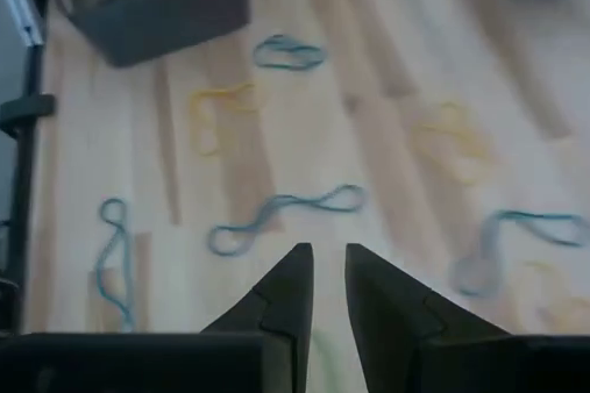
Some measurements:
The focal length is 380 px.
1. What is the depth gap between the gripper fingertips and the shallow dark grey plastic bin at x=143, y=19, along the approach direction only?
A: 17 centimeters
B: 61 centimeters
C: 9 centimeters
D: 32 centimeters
D
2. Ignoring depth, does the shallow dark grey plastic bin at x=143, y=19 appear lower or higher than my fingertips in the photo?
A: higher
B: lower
A
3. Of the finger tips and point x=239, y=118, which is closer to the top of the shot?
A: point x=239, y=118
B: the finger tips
A
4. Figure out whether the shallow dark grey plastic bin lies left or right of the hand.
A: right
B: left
B
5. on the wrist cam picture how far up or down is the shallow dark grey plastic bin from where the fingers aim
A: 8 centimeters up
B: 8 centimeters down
A
